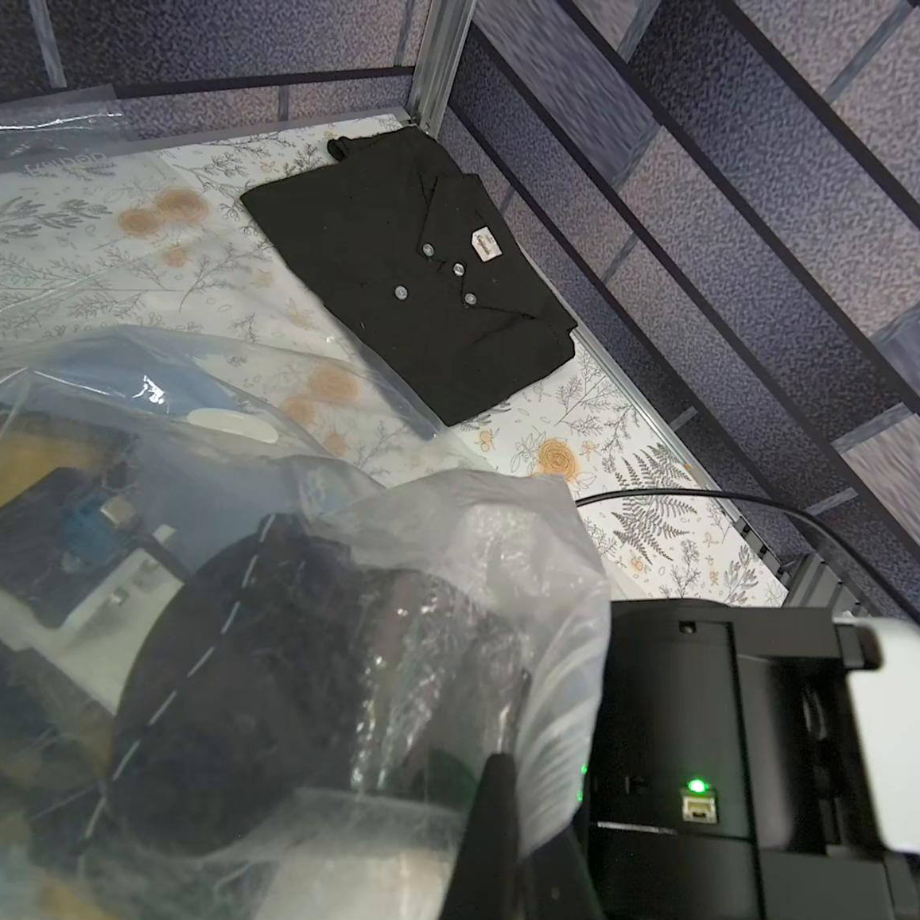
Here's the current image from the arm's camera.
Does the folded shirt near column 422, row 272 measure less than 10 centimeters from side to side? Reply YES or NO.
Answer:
NO
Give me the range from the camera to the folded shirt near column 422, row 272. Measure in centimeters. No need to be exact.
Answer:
Roughly 54 centimeters
